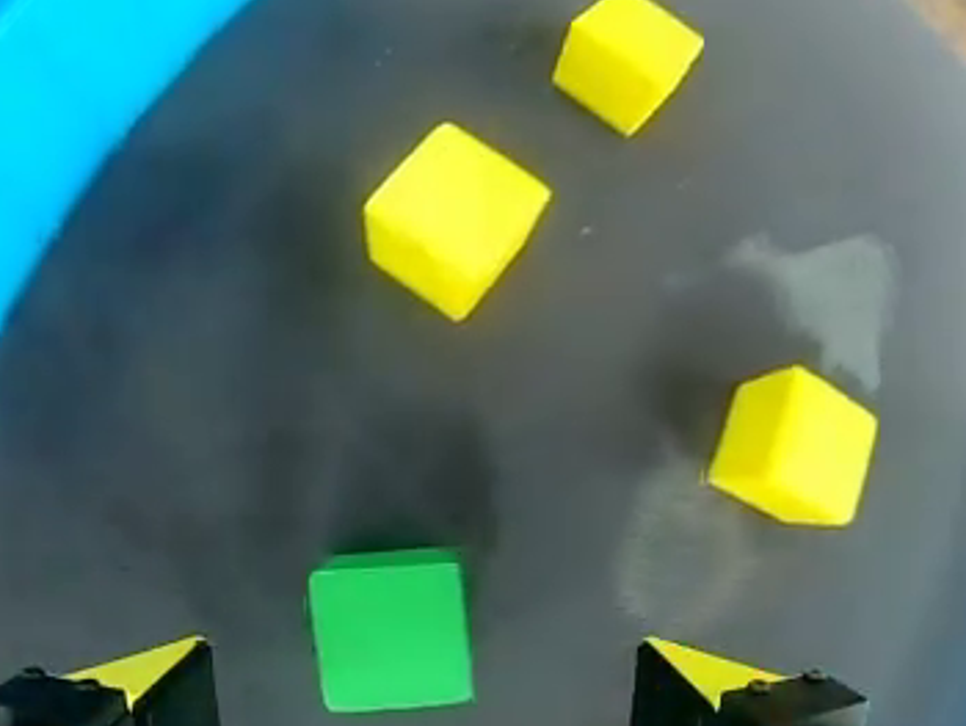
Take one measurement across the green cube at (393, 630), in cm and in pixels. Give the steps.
Physical size ≈ 3.0 cm
Opposite edges: (313, 639), (470, 623)
Apparent size = √((470 − 313)² + (639 − 623)²) = 158 px
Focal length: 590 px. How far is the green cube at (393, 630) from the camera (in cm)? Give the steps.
Distance from the camera = focal length × physical size ÷ apparent size = 590 × 3.0 ÷ 158 = 11.2 cm
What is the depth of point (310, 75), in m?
0.146
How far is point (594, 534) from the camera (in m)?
0.140
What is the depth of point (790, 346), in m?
0.146
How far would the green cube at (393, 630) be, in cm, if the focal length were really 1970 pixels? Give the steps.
Distance from the camera = focal length × physical size ÷ apparent size = 1970 × 3.0 ÷ 158 = 37.4 cm
